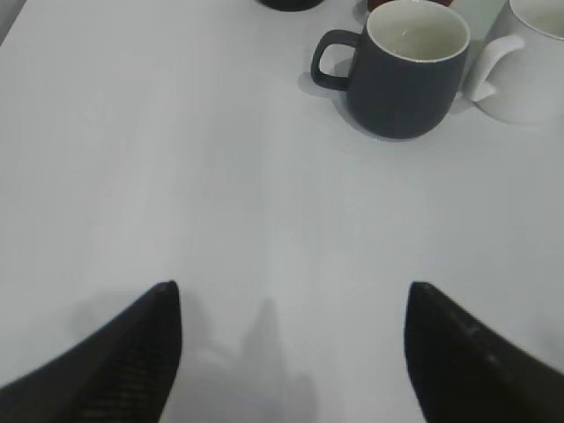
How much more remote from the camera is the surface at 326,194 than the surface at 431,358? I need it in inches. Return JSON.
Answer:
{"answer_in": 9.1}
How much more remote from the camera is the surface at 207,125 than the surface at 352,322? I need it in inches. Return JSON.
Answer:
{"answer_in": 3.8}
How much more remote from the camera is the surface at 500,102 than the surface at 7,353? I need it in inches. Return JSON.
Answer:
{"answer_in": 4.4}
